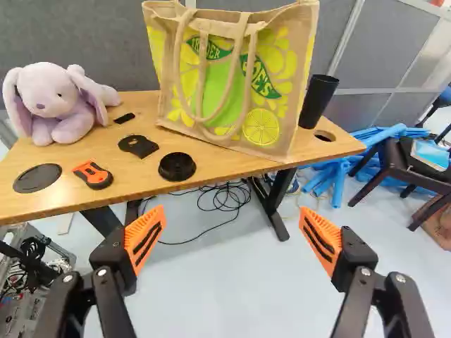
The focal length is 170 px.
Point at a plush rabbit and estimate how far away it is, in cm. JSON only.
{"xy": [60, 102], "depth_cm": 40.3}
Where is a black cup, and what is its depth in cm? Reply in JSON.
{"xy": [319, 101], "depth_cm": 56.9}
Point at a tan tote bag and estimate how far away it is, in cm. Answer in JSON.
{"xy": [276, 120], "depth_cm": 43.0}
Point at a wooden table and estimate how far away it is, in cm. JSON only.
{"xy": [211, 162], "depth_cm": 45.6}
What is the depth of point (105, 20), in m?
0.639
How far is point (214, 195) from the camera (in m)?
1.267
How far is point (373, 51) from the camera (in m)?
1.150
